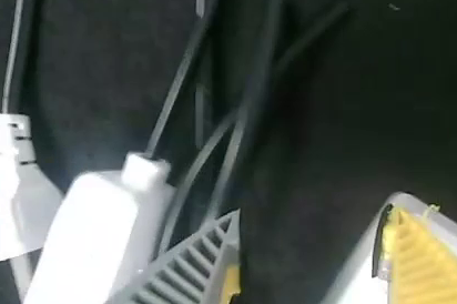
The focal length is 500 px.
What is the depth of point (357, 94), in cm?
13.8
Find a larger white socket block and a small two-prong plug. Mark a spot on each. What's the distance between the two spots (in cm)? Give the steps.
Larger white socket block: pixel (89, 250), depth ≈ 12.3 cm
Small two-prong plug: pixel (9, 199), depth ≈ 13.8 cm
Difference in the image plane ≈ 3.0 cm
Depth difference = 13.8 − 12.3 = 1.5 cm
Straight-line distance = √(difference in the image plane² + depth difference²) = √(3.0² + 1.5²) = 3.4 cm
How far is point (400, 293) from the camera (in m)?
0.098
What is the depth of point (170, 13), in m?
0.137
